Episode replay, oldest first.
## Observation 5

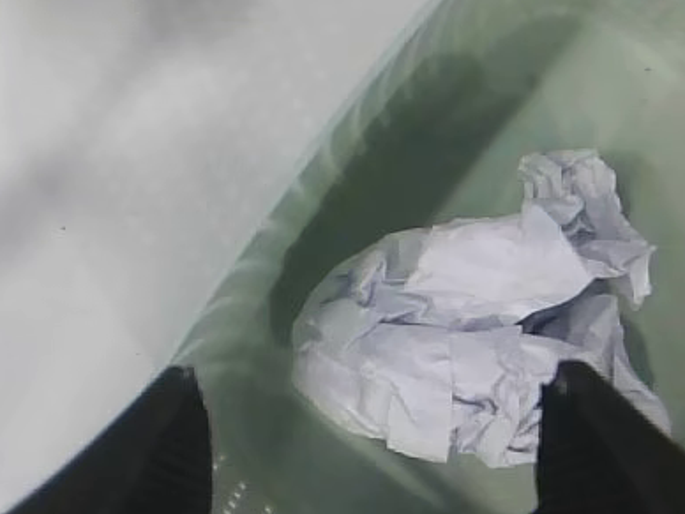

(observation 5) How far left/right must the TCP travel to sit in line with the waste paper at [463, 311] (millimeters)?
Right 25 mm.

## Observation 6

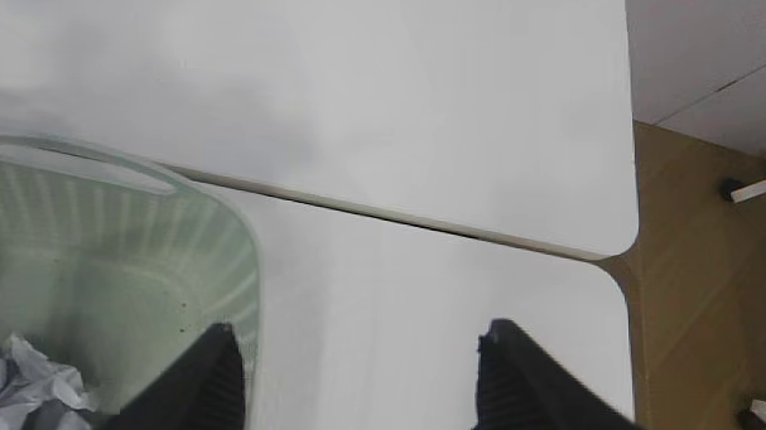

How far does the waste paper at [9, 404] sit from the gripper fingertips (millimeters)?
Approximately 187 mm.

